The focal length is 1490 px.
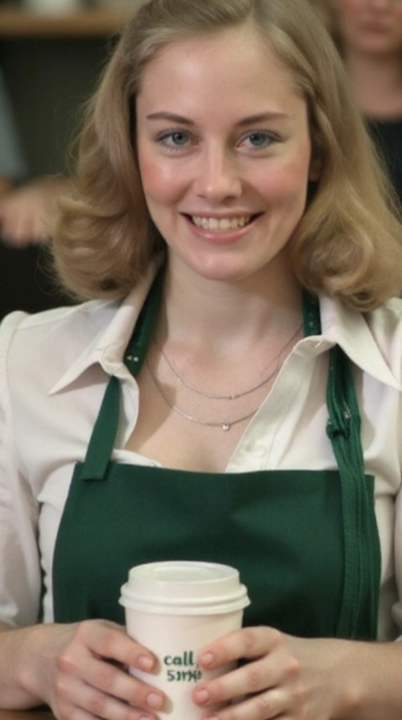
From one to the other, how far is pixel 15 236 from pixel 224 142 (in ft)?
3.33

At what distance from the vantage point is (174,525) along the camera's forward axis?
1.43 metres

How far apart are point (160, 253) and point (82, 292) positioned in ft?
0.32

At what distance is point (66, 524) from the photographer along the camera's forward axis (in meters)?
1.47

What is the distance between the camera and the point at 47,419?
5.08ft

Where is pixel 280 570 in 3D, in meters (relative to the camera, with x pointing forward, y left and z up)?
(1.42, -0.08, -0.20)

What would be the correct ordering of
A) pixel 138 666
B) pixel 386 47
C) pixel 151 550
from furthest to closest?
pixel 386 47, pixel 151 550, pixel 138 666

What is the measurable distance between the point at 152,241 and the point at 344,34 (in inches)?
69.0

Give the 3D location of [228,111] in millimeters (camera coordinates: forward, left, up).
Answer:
(1435, -27, 241)

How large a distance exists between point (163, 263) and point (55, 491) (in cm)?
29

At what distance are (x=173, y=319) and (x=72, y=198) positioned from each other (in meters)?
0.18

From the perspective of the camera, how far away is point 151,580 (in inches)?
44.3

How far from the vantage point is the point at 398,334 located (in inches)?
61.2

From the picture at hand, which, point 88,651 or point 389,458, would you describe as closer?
point 88,651

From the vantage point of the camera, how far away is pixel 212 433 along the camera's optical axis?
5.03 feet

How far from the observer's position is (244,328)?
5.20 ft

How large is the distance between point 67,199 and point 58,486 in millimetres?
327

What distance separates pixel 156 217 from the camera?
152cm

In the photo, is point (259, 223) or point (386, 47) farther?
point (386, 47)

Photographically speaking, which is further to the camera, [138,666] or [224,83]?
[224,83]

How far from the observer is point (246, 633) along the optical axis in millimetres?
1172

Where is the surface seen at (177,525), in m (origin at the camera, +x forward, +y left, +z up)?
(1.43, 0.02, -0.16)

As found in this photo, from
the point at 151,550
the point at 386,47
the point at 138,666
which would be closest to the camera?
the point at 138,666
